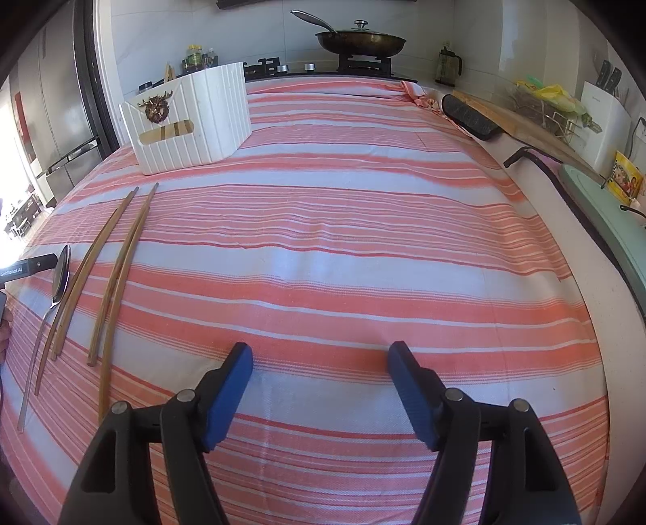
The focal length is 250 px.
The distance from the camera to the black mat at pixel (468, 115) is 304 millimeters.
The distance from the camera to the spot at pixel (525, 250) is 155 millimeters.
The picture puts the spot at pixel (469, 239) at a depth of 169 millimeters.
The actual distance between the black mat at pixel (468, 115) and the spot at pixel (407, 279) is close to 386 millimeters.
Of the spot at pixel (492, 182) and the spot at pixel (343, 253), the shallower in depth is the spot at pixel (343, 253).
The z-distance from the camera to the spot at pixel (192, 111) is 211 millimeters.
